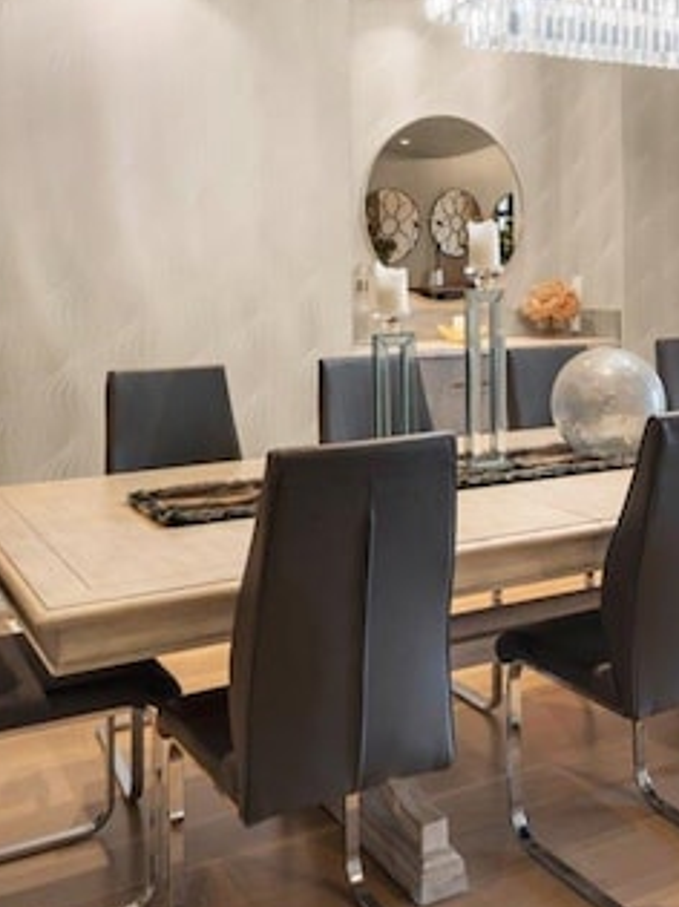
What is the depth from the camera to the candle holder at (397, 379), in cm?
283.2
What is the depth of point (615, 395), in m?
3.020
